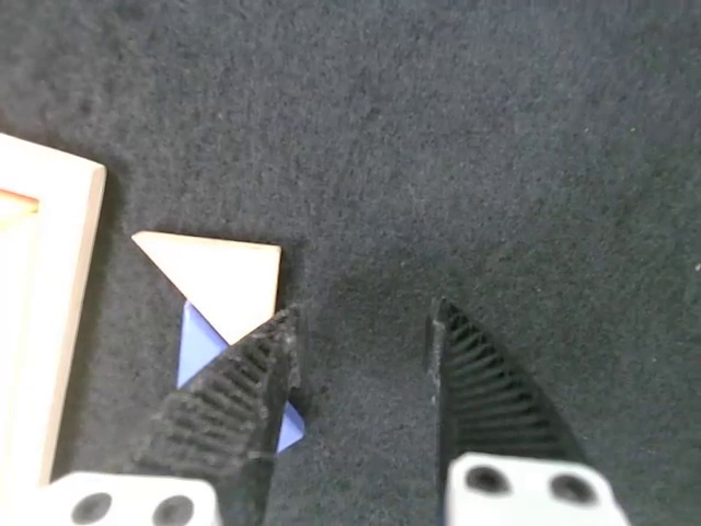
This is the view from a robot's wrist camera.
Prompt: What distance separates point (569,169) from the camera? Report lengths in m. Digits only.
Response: 0.128

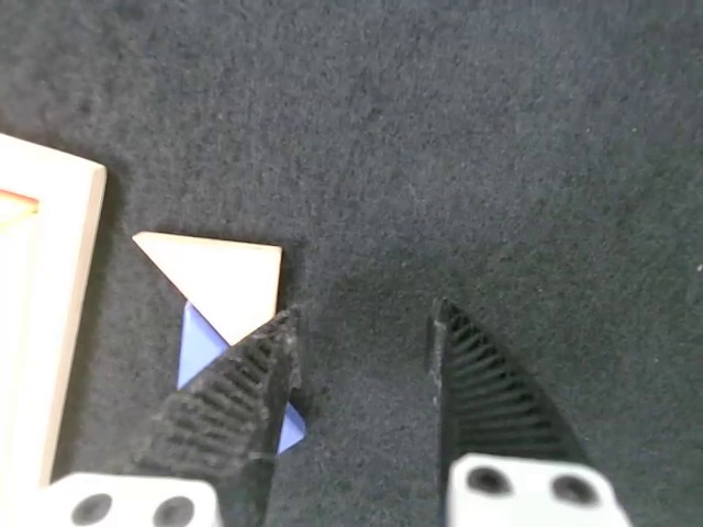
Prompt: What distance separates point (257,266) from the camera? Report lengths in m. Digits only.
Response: 0.123

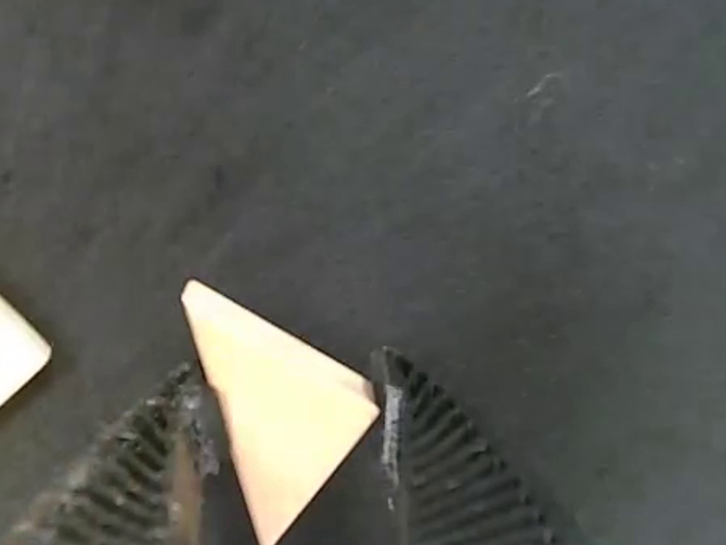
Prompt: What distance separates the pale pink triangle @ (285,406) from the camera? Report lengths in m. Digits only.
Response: 0.131

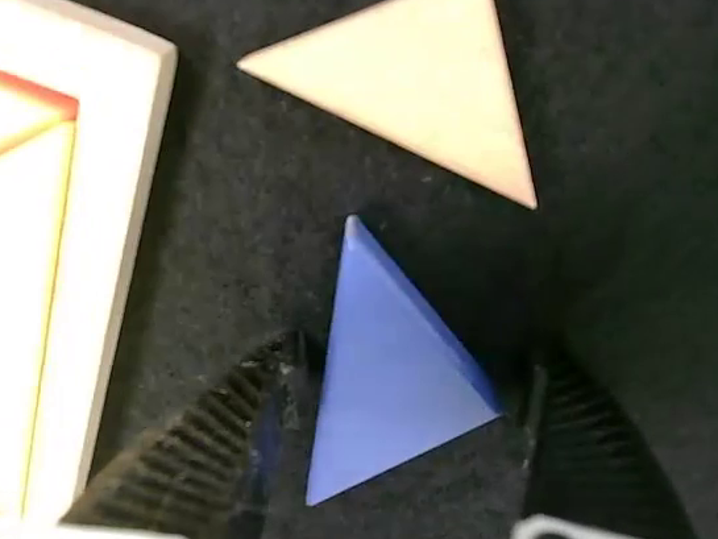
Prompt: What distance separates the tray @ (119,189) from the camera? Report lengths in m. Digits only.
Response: 0.094

